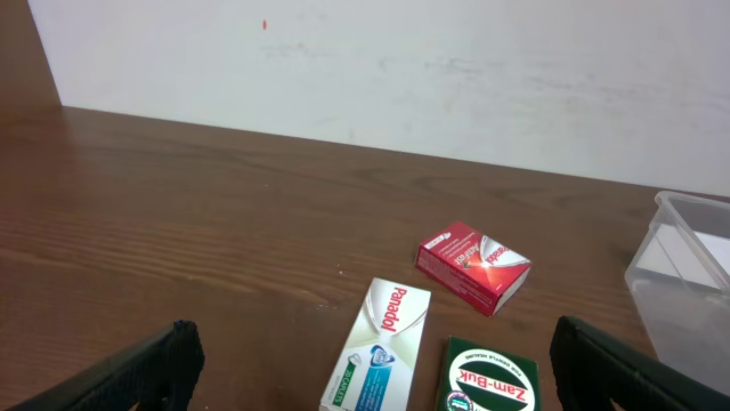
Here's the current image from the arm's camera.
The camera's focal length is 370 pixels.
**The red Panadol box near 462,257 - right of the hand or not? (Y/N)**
Y

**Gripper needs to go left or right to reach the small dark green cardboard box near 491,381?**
Right

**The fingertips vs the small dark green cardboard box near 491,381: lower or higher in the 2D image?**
Higher

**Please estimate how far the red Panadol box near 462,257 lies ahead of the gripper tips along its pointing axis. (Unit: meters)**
0.220 meters

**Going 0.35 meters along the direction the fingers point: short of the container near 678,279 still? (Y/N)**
N

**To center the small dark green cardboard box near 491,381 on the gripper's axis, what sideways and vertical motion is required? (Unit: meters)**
0.083 meters right / 0.141 meters down

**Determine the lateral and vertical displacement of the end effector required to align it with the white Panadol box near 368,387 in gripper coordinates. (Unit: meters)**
0.001 meters right / 0.131 meters down

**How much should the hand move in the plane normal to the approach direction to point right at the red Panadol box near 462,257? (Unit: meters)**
0.089 meters right / 0.123 meters down

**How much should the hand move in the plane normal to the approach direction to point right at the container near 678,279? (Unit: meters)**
0.254 meters right / 0.113 meters down

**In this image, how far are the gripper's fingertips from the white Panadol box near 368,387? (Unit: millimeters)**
157 millimeters

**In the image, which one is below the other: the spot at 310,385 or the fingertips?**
The spot at 310,385

